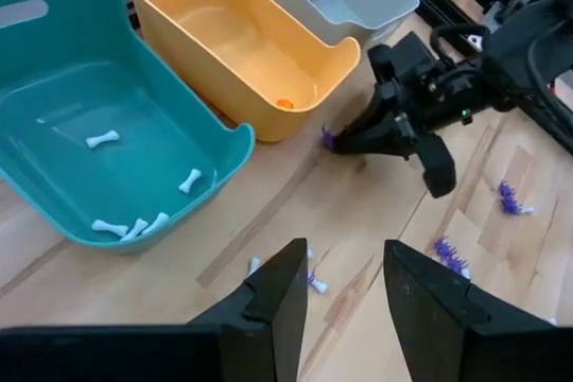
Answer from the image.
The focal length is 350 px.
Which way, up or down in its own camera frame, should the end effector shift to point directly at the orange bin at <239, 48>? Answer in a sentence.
Seen from the hand camera, aiming at the orange bin at <239, 48> calls for a shift up.
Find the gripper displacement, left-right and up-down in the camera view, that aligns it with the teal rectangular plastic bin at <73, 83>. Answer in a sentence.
Aiming the tool tip at the teal rectangular plastic bin at <73, 83> without moving forward requires 9.0 in left and 1.8 in up.
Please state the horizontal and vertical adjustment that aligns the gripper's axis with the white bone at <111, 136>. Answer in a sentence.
You point straight at the white bone at <111, 136> after moving 7.4 in left and 0.1 in up.
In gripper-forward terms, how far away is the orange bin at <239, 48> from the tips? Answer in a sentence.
Depth-wise, along the approach, the orange bin at <239, 48> lies in front of the fingers by 13.0 in.
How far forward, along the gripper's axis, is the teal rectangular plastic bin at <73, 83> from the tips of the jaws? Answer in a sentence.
The remaining forward travel before the fingers are even with the teal rectangular plastic bin at <73, 83> is 8.8 in.
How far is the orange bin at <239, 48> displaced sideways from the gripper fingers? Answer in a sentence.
The lateral shift required before the jaws line up with the orange bin at <239, 48> is 3.9 in left.
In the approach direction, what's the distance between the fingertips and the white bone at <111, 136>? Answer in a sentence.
The remaining forward travel before the fingers are even with the white bone at <111, 136> is 7.8 in.
